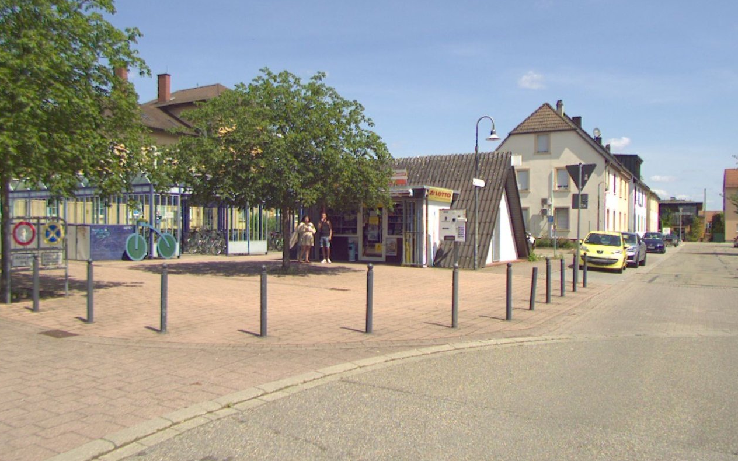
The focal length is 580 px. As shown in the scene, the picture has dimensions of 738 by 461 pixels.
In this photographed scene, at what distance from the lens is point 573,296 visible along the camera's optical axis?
41.6ft

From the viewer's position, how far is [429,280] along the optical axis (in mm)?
15269

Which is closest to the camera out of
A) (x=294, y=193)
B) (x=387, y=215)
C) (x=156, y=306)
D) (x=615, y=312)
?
(x=156, y=306)

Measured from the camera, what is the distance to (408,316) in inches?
356

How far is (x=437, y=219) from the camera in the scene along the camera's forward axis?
20489 mm

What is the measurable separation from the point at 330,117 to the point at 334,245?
7622 millimetres

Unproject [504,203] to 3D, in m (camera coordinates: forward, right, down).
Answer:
(22.75, 5.18, -1.00)

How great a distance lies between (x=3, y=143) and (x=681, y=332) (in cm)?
1074

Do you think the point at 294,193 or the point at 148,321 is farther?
the point at 294,193

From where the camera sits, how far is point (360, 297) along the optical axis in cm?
1154

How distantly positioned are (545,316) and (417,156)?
15218mm

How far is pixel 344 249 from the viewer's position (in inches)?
877

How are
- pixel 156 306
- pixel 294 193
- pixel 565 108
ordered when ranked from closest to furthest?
pixel 156 306
pixel 294 193
pixel 565 108

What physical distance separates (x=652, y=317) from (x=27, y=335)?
950 centimetres

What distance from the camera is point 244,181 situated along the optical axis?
16526 mm

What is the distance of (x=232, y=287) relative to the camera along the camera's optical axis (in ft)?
41.1

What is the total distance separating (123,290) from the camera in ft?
36.7

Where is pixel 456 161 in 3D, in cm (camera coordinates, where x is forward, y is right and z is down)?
(2308, 342, -262)

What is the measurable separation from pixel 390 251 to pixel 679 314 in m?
12.1

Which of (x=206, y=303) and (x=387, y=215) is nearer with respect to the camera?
(x=206, y=303)

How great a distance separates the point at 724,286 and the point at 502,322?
34.5 feet

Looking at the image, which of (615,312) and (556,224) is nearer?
(615,312)

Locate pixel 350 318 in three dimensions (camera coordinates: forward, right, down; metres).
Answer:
(8.69, -0.28, 1.26)
